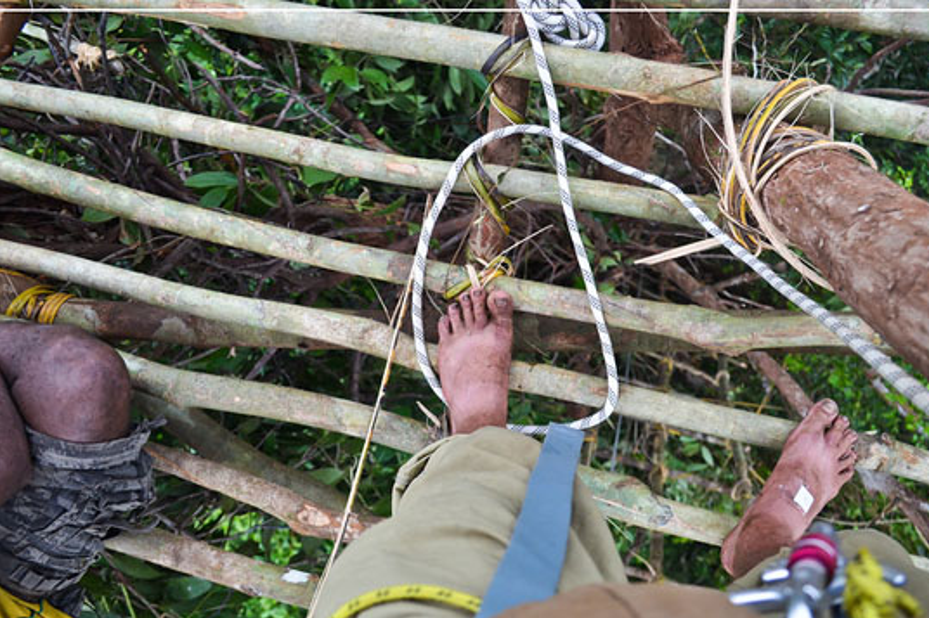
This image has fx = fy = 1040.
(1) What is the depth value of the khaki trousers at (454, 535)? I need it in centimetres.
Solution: Somewhere near 80.4 centimetres.
